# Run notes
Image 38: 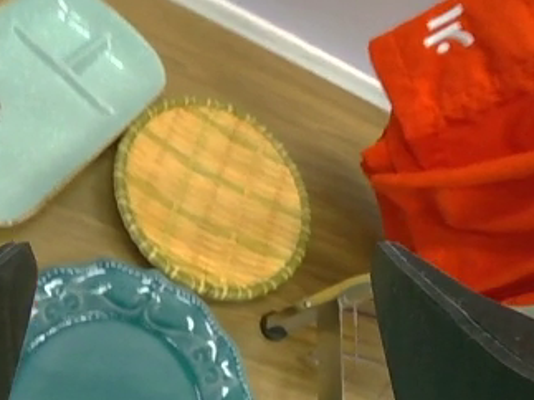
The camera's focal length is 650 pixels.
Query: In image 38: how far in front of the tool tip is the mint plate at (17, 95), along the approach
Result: It's 27.9 cm.
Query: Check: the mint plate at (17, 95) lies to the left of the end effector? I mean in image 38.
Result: yes
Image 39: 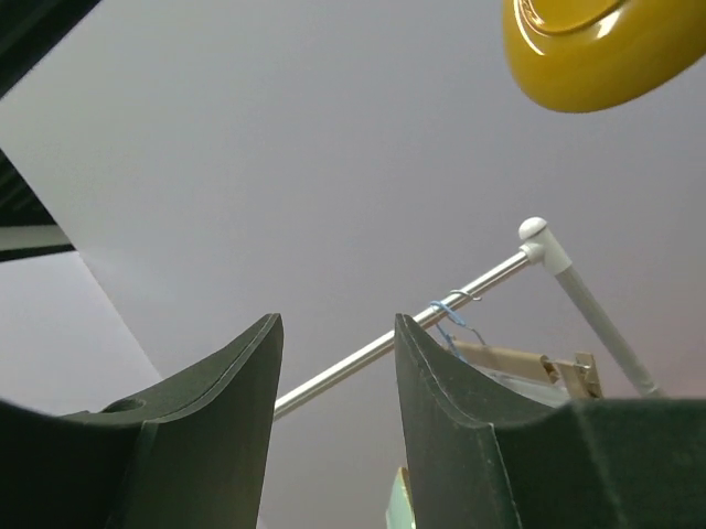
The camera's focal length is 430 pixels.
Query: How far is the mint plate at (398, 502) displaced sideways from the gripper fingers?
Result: About 3.7 cm to the right.
